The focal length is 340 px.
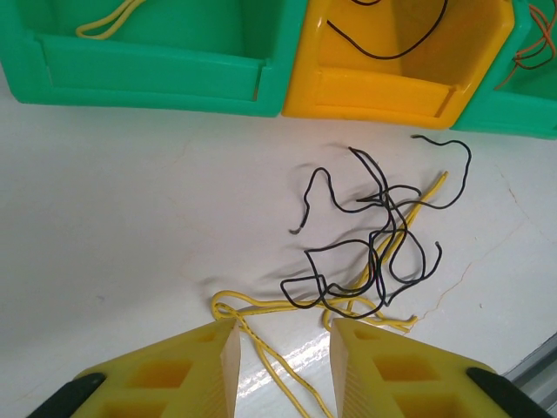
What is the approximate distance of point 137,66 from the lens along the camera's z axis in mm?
148

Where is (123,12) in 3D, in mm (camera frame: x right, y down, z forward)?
(-85, -106, 184)

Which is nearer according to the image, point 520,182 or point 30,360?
point 30,360

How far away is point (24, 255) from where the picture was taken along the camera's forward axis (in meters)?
0.158

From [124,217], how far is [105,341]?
0.061 meters

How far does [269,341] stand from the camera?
193mm

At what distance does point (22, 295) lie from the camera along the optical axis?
0.511ft

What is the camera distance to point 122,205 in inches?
6.94

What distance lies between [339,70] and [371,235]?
10.5 cm

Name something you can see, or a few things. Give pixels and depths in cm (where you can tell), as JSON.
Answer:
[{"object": "counter", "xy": [131, 219], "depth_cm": 17.7}, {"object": "yellow cable", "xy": [248, 299]}]

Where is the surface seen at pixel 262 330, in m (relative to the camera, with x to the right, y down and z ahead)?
(-0.009, 0.069, 0.193)

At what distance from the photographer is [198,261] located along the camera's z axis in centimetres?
18.6

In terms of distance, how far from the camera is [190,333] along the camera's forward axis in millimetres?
81

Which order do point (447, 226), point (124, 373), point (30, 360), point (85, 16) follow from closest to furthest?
point (124, 373), point (30, 360), point (85, 16), point (447, 226)

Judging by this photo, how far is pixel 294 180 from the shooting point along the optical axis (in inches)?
8.40

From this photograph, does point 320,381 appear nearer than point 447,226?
Yes

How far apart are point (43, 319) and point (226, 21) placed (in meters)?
0.190

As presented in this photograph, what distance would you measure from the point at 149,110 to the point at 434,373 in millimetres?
182
